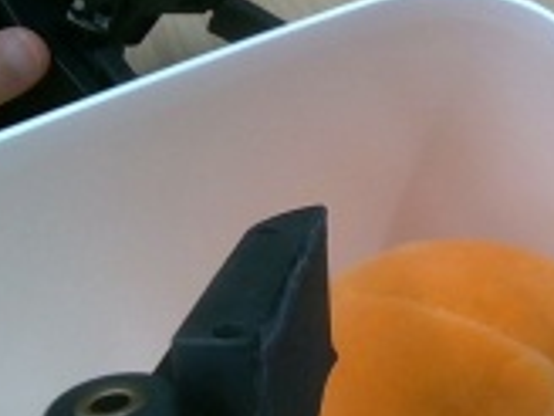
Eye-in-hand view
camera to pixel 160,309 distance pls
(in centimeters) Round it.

About 22 centimeters

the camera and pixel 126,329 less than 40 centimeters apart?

Yep

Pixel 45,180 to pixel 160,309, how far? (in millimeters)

About 55 millimeters

